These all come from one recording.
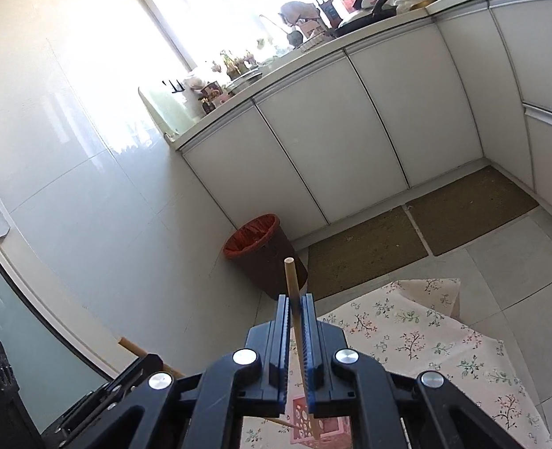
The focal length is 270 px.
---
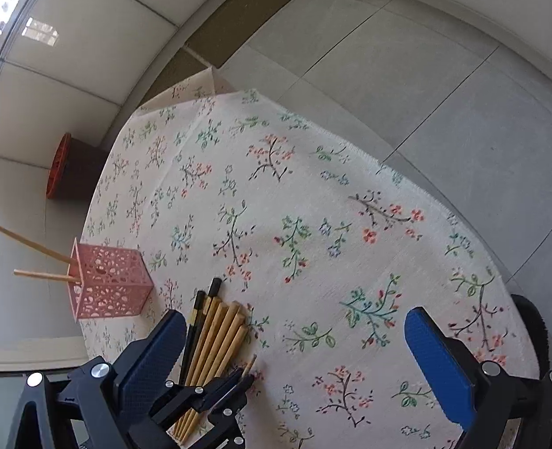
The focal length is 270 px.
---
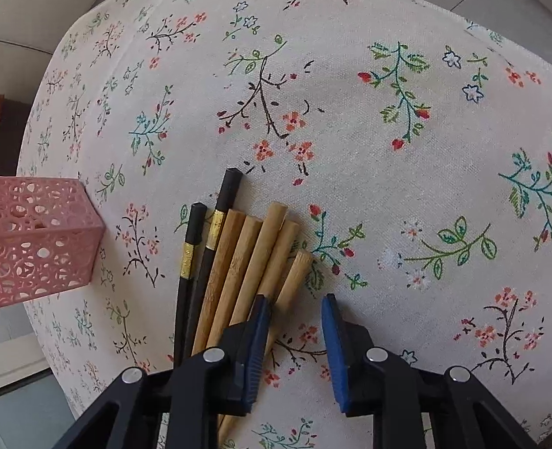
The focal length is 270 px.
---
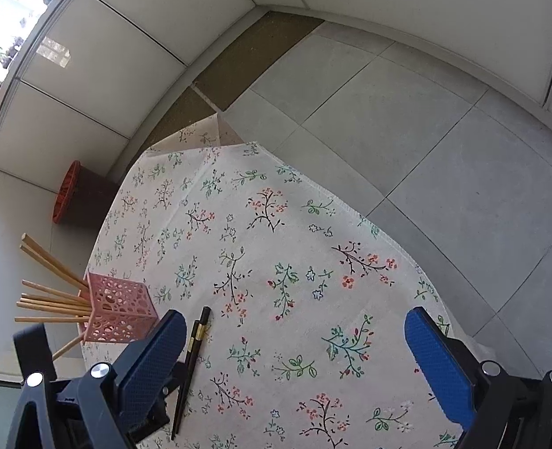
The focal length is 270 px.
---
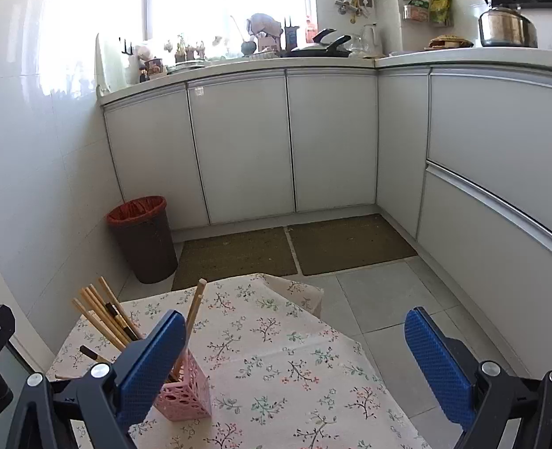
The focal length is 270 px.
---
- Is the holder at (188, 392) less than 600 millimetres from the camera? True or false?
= True
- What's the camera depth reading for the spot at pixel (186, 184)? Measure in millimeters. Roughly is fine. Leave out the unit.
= 1147
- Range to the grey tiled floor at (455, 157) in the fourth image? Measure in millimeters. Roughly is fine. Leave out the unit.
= 427
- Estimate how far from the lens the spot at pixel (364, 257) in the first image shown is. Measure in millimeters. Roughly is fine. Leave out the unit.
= 1049
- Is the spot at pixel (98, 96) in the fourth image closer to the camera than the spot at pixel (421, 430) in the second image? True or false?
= False
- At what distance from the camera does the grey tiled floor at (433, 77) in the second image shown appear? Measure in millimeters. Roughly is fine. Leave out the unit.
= 408
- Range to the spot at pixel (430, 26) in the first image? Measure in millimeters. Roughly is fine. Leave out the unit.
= 704
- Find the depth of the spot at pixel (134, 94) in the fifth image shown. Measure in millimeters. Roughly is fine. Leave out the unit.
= 934
